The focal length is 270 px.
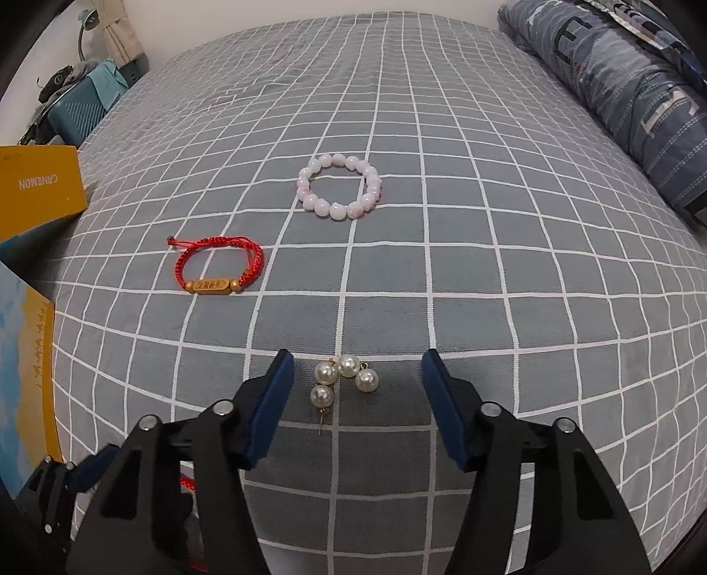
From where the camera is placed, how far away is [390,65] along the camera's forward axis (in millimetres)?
396

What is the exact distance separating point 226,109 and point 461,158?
371mm

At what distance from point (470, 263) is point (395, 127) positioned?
0.190 m

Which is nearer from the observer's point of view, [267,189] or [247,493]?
[247,493]

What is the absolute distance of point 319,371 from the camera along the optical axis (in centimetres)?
13.1

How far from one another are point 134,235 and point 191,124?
254 millimetres

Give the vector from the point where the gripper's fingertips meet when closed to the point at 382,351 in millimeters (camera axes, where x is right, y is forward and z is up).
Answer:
(10, 10, 3)

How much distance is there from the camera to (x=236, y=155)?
0.810 ft

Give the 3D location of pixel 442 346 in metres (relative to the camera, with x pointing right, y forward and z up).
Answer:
(0.043, 0.140, -0.031)

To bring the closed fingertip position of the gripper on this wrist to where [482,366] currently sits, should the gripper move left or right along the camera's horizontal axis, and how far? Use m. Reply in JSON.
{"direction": "right", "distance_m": 0.064}

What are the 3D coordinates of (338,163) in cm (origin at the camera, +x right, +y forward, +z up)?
(-2.0, 21.6, 10.7)

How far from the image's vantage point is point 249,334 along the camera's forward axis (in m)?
0.146

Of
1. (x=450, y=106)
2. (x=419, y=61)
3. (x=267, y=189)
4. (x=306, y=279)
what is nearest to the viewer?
(x=306, y=279)

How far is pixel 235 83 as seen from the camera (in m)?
0.401

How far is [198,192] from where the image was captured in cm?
21.8

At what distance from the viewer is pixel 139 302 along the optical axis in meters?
0.159

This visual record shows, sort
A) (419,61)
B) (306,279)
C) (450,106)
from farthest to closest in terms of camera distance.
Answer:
(419,61), (450,106), (306,279)

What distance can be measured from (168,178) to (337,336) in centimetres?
28.1

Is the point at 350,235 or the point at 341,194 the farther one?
the point at 341,194

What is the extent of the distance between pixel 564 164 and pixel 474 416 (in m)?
0.317

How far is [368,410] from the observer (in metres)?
0.126

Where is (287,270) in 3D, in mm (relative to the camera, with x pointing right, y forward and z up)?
(-46, 166, 11)

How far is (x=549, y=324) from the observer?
14.1 cm

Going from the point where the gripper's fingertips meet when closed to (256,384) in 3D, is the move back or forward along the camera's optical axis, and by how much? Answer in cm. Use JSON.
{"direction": "back", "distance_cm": 4.3}

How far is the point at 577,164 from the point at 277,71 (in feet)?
1.827

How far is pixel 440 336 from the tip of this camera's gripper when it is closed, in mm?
45
